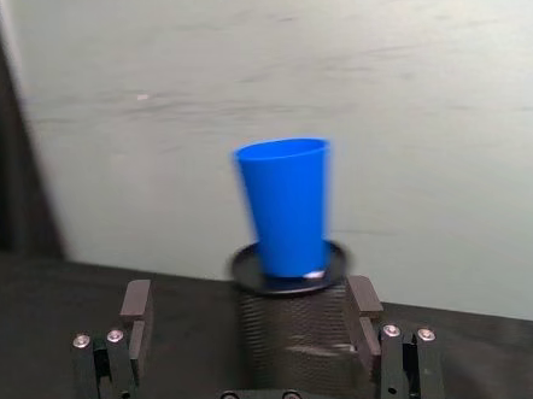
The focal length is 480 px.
the blue cup span across	0.047 m
the blue cup real-world length	0.095 m
